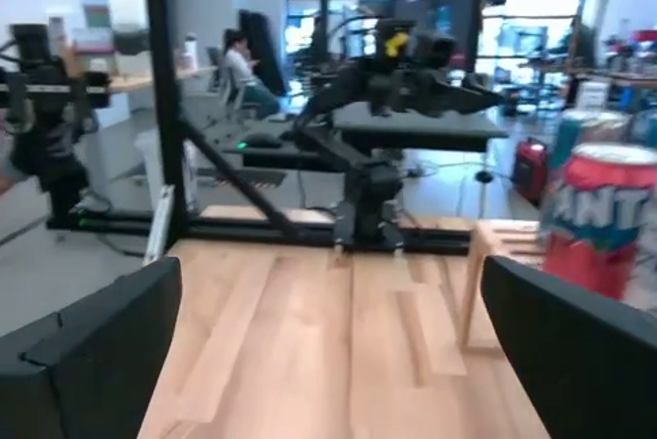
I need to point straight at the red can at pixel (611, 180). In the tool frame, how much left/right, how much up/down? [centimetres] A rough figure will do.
right by 20 and down by 4

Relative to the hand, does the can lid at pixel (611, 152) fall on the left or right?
right

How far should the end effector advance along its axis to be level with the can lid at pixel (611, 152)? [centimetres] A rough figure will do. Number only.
21

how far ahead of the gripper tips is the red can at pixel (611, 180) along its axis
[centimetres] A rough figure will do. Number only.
19

